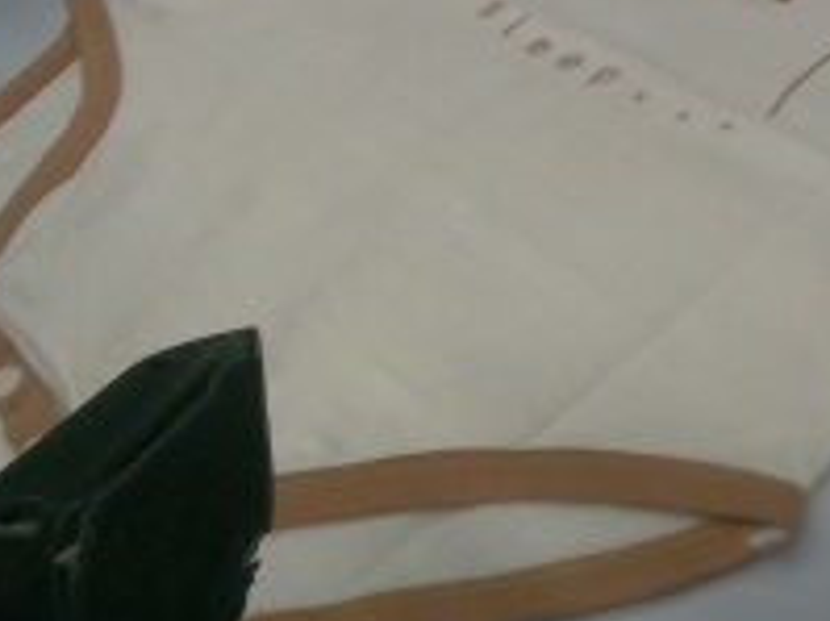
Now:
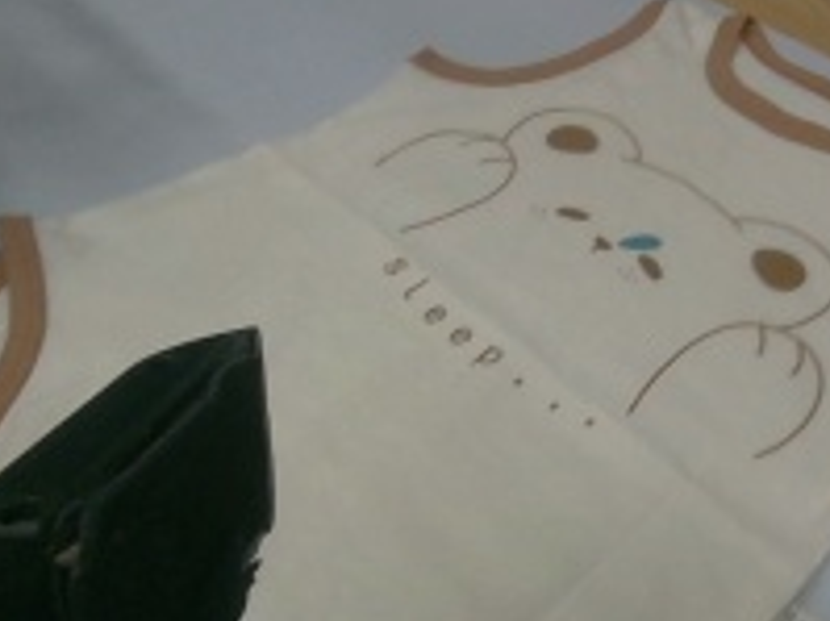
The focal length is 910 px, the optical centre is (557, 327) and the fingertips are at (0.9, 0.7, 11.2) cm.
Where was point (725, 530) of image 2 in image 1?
out of view
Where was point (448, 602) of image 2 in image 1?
[580, 294]
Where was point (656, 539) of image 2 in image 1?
[819, 225]
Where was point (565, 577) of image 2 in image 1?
[715, 265]
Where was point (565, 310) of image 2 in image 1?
[684, 33]
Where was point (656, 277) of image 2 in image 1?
out of view
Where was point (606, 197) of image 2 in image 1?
out of view
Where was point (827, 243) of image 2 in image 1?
out of view
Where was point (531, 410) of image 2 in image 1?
[658, 120]
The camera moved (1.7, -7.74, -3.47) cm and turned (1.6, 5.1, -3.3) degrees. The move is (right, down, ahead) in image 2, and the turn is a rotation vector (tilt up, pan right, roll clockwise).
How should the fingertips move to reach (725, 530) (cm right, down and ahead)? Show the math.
In image 1: out of view, so can't triangulate
Depth by eye ≈ 26.7 cm
Right of the camera = (x - centre x) * depth / focal length = (725 - 557) * 26.7 / 910 = 4.9 cm
Down from the camera = (y - centre y) * depth / focal length = (530 - 327) * 26.7 / 910 = 6.0 cm
Offset = (right, down, depth) - fingertips = (4.9, 6.0, 26.7) - (0.9, 0.7, 11.2) = (4.0, 5.3, 15.5) cm
Would closing now pinch that exact spot? no
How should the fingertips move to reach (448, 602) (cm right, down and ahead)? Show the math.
In image 1: (580, 294)
Lens distortion: small
With the camera's turn undone = (580, 294) rotated by (-1.6, -5.1, 3.3) degrees = (500, 318)
Shift in y = 318 - 602 = -284 px
Pixels from centre = 318 - 327 = -9 px
Depth = (focal length * move down - pixels from centre * move ahead) / shift = (910 * (-7.74) - (-9) * (-3.47)) / (-284) = (-7043.4 - 31.23) / (-284) = -7074.63 / (-284) = 24.9 cm
Right of the camera = (x - centre x) * depth / focal length = (448 - 557) * 24.9 / 910 = -3.0 cm
Down from the camera = (y - centre y) * depth / focal length = (602 - 327) * 24.9 / 910 = 7.5 cm
Offset = (right, down, depth) - fingertips = (-3.0, 7.5, 24.9) - (0.9, 0.7, 11.2) = (-3.9, 6.8, 13.7) cm
Would closing now pinch that exact spot? no
